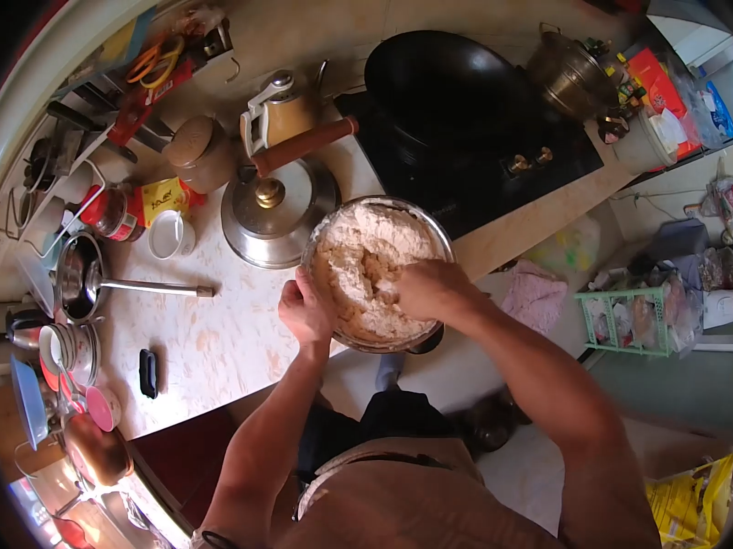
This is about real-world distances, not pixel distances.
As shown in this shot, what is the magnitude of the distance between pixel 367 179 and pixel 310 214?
15.4 centimetres

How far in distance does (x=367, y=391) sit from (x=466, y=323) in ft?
3.403

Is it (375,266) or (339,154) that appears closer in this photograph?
(375,266)

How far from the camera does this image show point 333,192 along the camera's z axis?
0.519 metres

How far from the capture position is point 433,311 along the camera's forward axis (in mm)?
305

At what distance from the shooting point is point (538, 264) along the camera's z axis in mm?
1186

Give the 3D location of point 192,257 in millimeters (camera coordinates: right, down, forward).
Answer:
(-368, -34, 511)

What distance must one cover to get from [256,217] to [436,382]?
3.278ft

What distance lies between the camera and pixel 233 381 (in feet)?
1.600

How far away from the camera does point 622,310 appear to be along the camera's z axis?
77.1 centimetres

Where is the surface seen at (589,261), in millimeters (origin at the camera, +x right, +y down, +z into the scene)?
(896, -53, 874)

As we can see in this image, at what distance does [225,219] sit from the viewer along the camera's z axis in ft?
1.560

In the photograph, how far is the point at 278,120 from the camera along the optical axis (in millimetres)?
459

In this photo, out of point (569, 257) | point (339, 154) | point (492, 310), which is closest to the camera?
point (492, 310)

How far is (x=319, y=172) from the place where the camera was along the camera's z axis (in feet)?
1.753

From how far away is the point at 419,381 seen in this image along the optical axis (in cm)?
117.2

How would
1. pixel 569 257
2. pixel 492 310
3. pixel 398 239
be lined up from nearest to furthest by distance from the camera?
pixel 492 310, pixel 398 239, pixel 569 257

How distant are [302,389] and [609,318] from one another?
1.244 m

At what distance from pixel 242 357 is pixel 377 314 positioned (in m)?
0.281

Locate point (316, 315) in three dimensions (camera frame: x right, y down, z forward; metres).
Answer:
(-0.068, 0.056, 0.382)

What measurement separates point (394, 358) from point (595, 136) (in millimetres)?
1121

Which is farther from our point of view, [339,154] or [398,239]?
[339,154]

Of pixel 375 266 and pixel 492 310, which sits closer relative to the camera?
pixel 492 310
